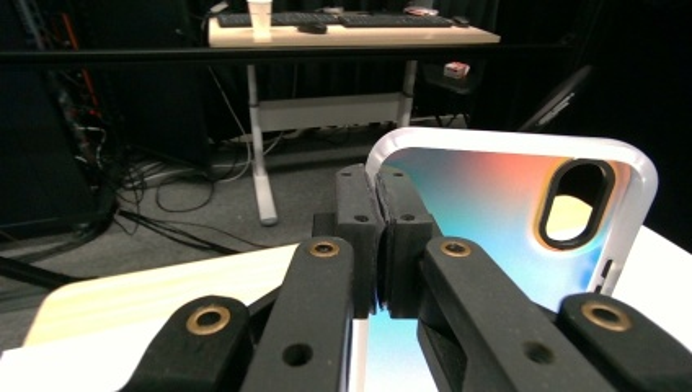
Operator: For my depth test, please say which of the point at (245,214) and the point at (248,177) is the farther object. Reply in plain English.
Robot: Of the two, the point at (245,214) and the point at (248,177), the farther is the point at (248,177).
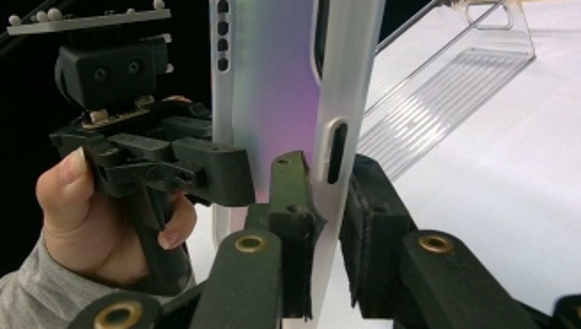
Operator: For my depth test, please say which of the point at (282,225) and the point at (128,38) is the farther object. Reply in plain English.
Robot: Of the two, the point at (282,225) and the point at (128,38), the farther is the point at (128,38).
